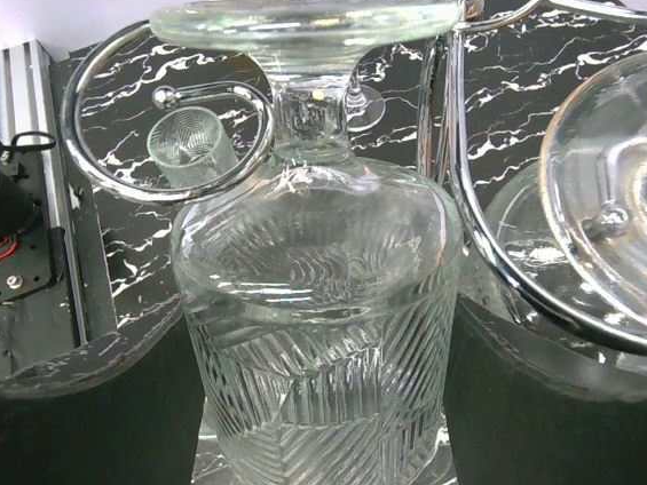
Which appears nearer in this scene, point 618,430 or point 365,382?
point 618,430

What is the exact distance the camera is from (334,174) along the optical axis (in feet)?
0.307

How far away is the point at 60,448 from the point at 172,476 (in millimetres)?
51

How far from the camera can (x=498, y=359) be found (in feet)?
0.291

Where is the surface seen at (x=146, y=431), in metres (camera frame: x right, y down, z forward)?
(-0.036, 0.038, 0.090)

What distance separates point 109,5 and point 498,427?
0.758 meters

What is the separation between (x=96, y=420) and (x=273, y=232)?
44mm

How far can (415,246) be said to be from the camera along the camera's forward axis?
0.089 m

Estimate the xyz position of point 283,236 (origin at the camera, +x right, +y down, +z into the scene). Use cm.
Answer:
(-0.8, -0.1, 9.0)

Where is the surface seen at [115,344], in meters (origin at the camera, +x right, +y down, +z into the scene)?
(-0.043, 0.021, 0.092)

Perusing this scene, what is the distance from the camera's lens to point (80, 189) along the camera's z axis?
1.738ft

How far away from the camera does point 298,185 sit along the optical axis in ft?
0.307

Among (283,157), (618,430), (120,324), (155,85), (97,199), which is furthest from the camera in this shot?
(155,85)

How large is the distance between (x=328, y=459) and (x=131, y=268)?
16.60 inches

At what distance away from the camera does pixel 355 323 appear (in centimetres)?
8.6

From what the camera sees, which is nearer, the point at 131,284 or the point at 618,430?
the point at 618,430

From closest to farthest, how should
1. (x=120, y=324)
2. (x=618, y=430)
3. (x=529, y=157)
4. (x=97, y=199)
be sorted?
1. (x=618, y=430)
2. (x=120, y=324)
3. (x=529, y=157)
4. (x=97, y=199)

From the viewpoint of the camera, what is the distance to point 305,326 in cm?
8.6

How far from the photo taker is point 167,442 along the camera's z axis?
0.337ft

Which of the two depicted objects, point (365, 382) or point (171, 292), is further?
point (171, 292)

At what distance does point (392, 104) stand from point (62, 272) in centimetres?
41.1

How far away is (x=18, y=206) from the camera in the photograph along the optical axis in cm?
47.6

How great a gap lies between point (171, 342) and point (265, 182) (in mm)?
43
